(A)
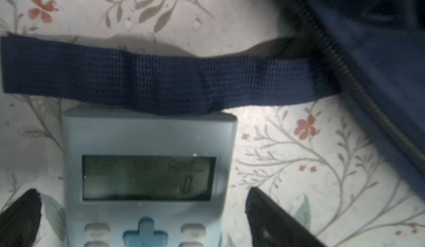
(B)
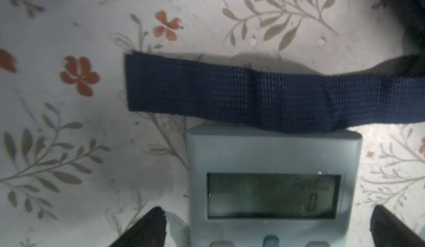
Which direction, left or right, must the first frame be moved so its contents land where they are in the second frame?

Right

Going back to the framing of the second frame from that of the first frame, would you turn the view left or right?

Left

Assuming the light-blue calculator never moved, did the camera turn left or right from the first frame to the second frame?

Left

